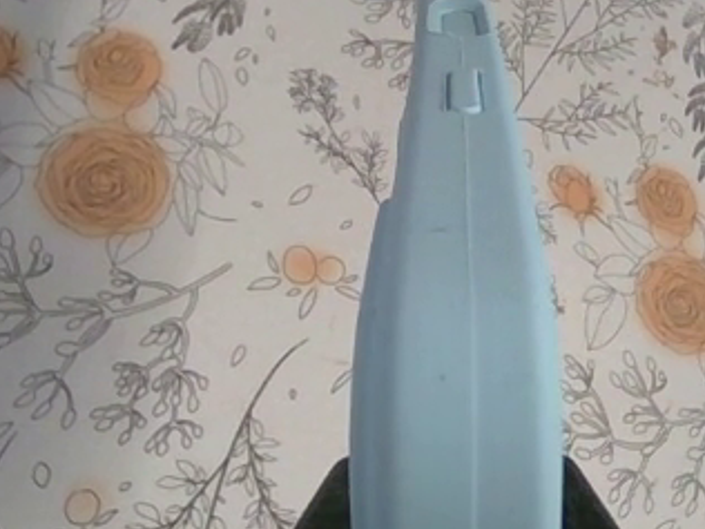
camera proximity pixel column 668, row 94 vs pixel column 331, row 228:
pixel column 331, row 228
camera proximity pixel column 467, row 434 vs pixel column 317, row 130:
pixel column 467, row 434
camera proximity pixel column 429, row 385 vs pixel column 558, row 94:
pixel column 429, row 385
sensor-to-pixel column 302, row 23 distance:
34.3 cm
measured distance pixel column 429, row 385 to pixel column 467, row 434:
0.4 cm
dist pixel column 302, row 23 to pixel column 317, row 130:
4.3 cm
